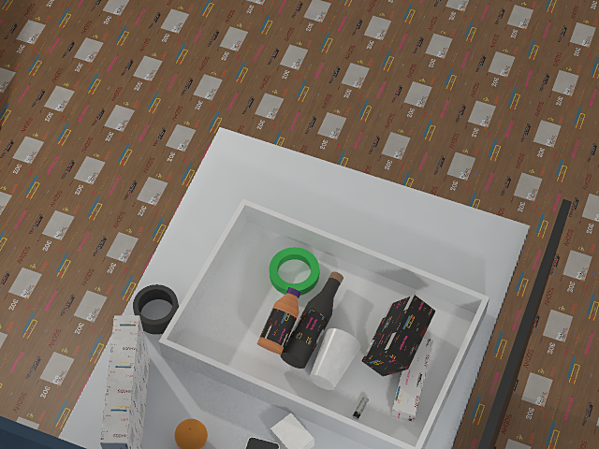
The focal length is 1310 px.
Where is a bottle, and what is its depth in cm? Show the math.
Location: (311, 325)
Edge pixels: (290, 365), (338, 273)
Size in pixels = √((338 − 290)² + (365 − 273)²) = 104 px
Actual size ≈ 23.8 cm
Depth = focal length × actual size / size in pixels = 1310 × 23.8 / 104 = 299.8 cm
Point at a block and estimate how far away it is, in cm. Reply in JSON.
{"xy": [291, 434], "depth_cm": 272.0}
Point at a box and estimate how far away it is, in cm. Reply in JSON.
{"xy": [125, 385], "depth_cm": 260.8}
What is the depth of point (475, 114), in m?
4.296
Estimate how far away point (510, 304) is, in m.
3.928
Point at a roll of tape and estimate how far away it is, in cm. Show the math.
Location: (293, 255)
Edge pixels: (270, 271), (318, 271)
Size in pixels = 318 − 270 = 48 px
Actual size ≈ 10.9 cm
Depth = focal length × actual size / size in pixels = 1310 × 10.9 / 48 = 297.5 cm
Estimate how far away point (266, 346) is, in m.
2.783
